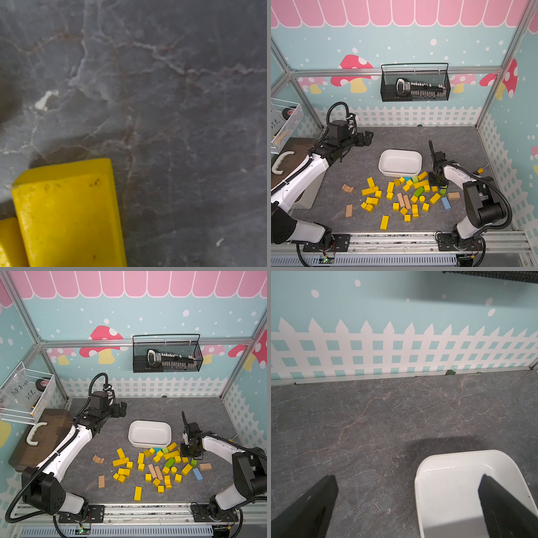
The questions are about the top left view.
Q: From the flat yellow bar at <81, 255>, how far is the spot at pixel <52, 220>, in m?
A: Looks like 0.013 m.
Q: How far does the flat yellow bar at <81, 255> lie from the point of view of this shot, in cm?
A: It's roughly 8.2 cm from the lens.
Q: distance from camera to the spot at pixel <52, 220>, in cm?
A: Its depth is about 8.0 cm.
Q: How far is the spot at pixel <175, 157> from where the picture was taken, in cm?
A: 9.4 cm from the camera.
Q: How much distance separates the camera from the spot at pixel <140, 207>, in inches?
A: About 3.8 in.
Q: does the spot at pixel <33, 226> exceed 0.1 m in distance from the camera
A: no
